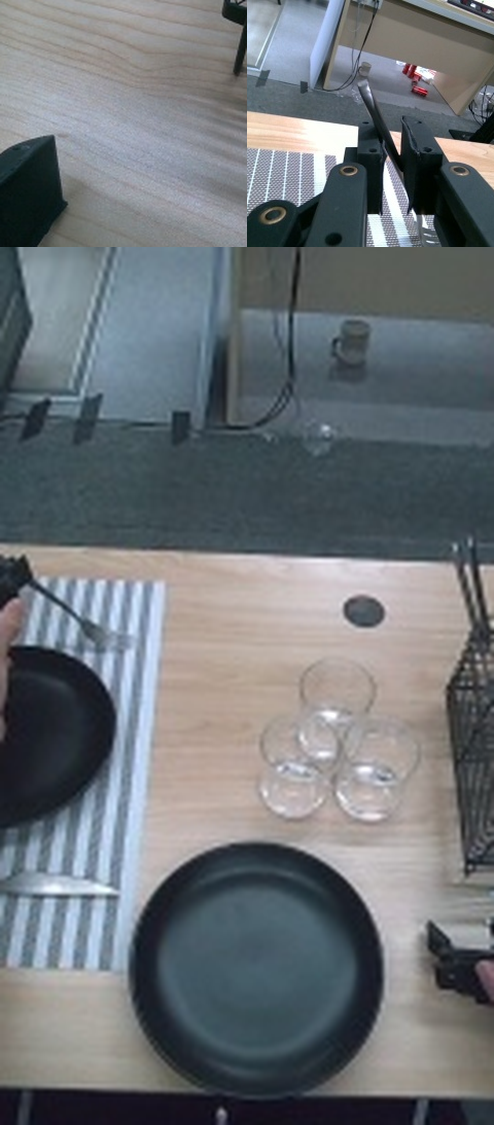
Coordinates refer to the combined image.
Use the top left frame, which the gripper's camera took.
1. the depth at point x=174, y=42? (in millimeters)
124
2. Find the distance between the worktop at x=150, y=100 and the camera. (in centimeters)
11.3
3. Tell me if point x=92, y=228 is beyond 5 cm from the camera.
Yes
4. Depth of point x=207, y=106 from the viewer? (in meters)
0.108
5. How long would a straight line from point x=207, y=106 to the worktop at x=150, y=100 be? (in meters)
0.021
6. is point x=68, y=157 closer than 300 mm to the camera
Yes
